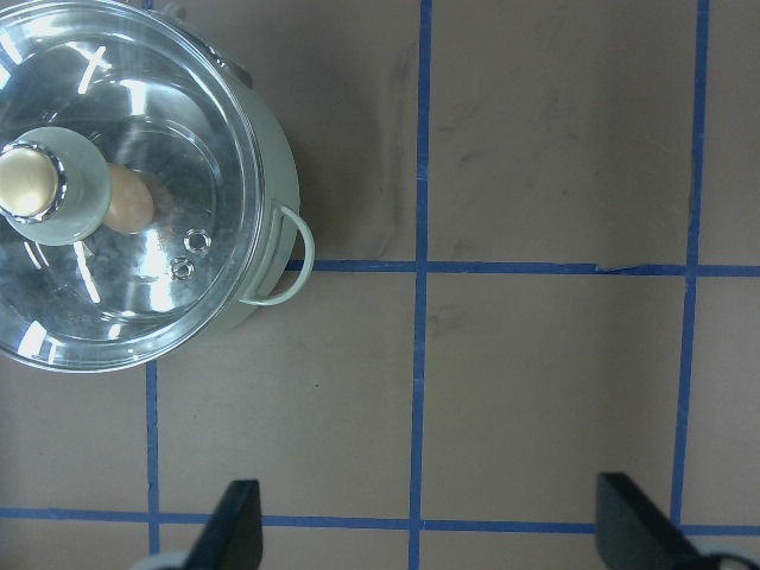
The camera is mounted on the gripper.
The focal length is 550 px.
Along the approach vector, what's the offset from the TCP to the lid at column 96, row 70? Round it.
~26 centimetres.
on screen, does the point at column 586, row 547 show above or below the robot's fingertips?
Below.
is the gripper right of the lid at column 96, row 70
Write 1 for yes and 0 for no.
1
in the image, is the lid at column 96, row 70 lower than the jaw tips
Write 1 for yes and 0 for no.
0.
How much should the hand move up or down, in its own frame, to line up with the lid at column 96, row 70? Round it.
19 centimetres up.
